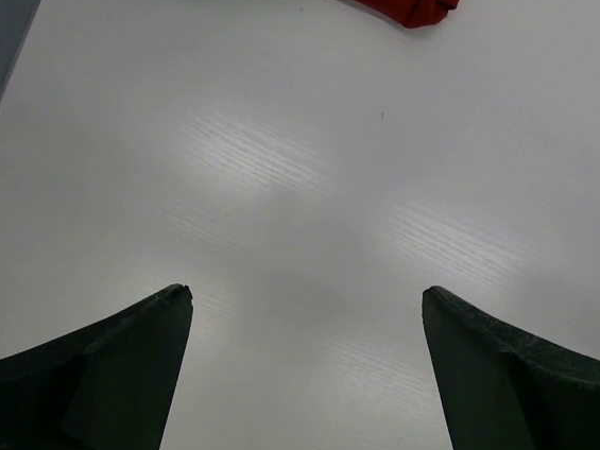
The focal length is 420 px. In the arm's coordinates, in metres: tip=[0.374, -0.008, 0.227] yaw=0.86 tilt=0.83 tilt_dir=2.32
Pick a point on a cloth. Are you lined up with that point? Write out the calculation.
Cloth: pixel (413, 7)
Spot straight below the gripper: (288, 249)
Gap right in the picture ≈ 0.100 m
Gap up in the picture ≈ 0.195 m
Picture right, in the arm's axes = (cos(yaw), sin(yaw)) = (cos(0.86), sin(0.86)) = (0.652, 0.758)
Picture up, in the arm's axes = (-sin(yaw), cos(yaw)) = (-0.758, 0.652)
Move = gap right * picture right + gap up * picture up = 0.100 * (0.652, 0.758) + 0.195 * (-0.758, 0.652) = (-0.083, 0.203) m
New position = tip + move = (0.374, -0.008) + (-0.083, 0.203) = (0.291, 0.195) m
Length of the move = sqrt((-0.083)^2 + 0.203^2) = 0.219 m
Lined up (within 0.02 m)? 0.219 >= 0.02, so no
